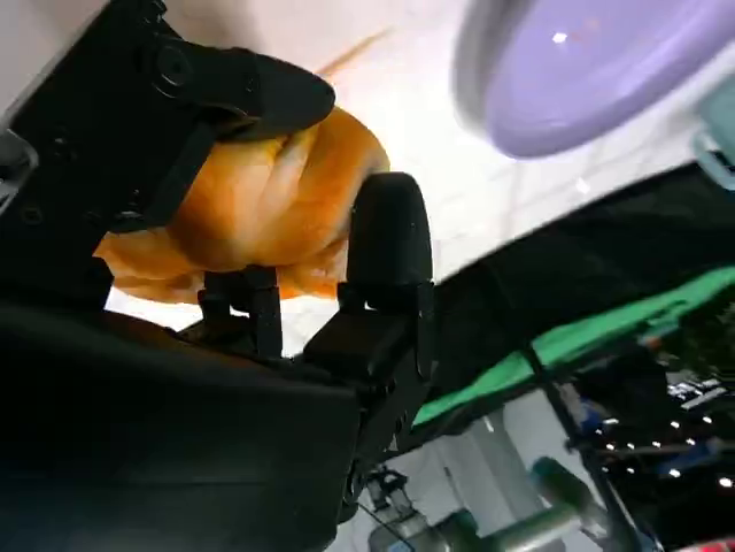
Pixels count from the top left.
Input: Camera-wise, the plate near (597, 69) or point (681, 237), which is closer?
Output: The plate near (597, 69).
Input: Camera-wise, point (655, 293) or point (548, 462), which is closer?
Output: Point (655, 293).
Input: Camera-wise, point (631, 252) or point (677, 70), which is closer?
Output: Point (677, 70).
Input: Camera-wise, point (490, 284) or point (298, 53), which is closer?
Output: Point (298, 53).
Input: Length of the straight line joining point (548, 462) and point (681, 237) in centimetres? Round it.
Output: About 83 centimetres.
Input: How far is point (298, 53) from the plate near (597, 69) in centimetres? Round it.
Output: About 21 centimetres.
